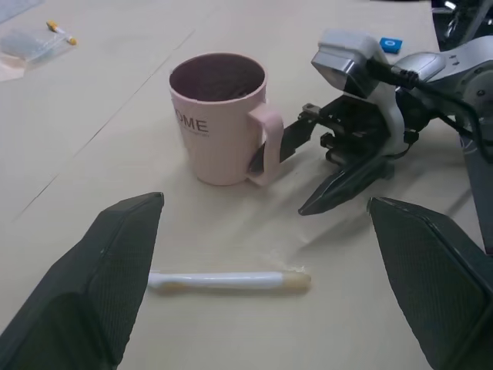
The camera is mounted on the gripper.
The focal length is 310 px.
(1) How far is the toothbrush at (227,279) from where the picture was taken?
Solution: about 0.232 m
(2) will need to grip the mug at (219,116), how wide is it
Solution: about 0.079 m
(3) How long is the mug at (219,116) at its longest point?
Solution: about 0.116 m
